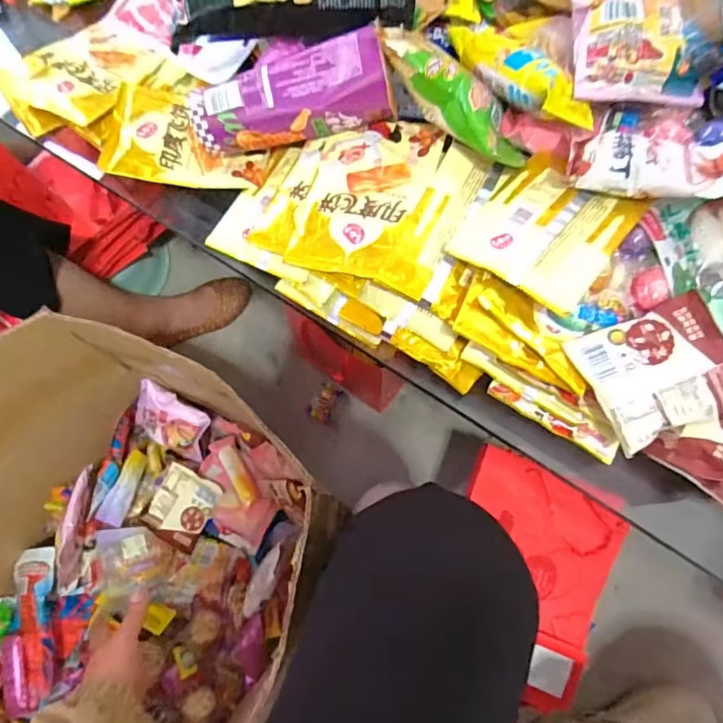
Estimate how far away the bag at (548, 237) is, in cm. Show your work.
Opposite edges: (480, 205), (602, 272)
Actual size: about 10.7 cm
Size in the image = sqrt((602 - 480)^2 + (272 - 205)^2) = 139 px
Focal length: about 500 px
Distance from the camera = focal length * actual size / size in the image = 500 * 10.7 / 139 = 38.5 cm
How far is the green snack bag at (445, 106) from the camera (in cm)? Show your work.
Opposite edges: (380, 35), (526, 159)
Actual size: about 15.6 cm
Size in the image = sqrt((526 - 380)^2 + (159 - 35)^2) = 192 px
Distance from the camera = focal length * actual size / size in the image = 500 * 15.6 / 192 = 40.6 cm
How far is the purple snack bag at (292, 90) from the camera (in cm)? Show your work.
Opposite edges: (192, 124), (387, 71)
Actual size: about 17.3 cm
Size in the image = sqrt((387 - 192)^2 + (124 - 71)^2) = 202 px
Distance from the camera = focal length * actual size / size in the image = 500 * 17.3 / 202 = 42.8 cm
